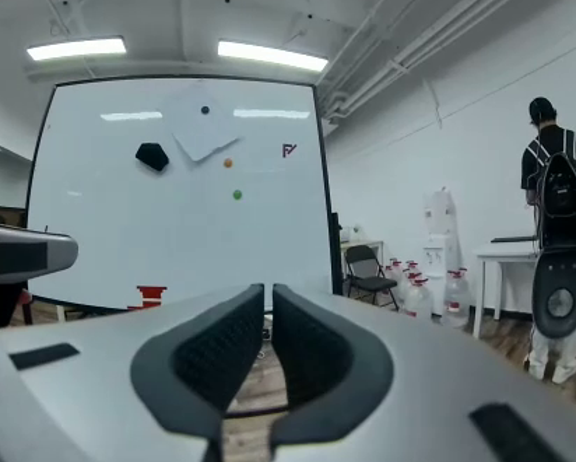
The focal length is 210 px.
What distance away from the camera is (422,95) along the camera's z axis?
2.201 m

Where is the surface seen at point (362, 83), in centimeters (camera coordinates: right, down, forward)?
(122.1, -219.2, 267.3)

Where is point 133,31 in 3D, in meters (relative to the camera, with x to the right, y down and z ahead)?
(-2.102, -2.611, 1.595)

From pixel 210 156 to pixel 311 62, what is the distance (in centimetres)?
207.5

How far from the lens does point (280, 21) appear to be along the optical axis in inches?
75.85

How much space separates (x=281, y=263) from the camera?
30.27 inches

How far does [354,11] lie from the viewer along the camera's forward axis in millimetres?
1785

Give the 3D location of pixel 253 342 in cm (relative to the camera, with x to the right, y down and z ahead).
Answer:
(-1.7, 5.9, 10.9)

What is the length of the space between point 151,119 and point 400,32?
328.9cm

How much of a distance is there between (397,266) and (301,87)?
265.1 cm

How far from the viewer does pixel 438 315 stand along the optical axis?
84.11 inches

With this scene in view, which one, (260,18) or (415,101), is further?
(415,101)

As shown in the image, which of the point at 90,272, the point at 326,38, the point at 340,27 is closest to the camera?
the point at 90,272

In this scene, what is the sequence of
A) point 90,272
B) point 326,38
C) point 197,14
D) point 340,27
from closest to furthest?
point 90,272
point 197,14
point 340,27
point 326,38

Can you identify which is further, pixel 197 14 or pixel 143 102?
pixel 197 14

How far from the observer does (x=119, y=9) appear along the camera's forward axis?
119.9cm

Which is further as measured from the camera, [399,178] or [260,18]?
[399,178]

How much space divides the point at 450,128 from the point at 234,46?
2616 mm

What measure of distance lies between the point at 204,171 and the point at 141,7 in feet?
9.605

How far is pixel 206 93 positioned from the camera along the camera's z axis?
668 millimetres

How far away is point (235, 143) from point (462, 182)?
252.2cm

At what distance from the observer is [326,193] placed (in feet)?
2.690

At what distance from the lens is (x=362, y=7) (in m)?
1.715
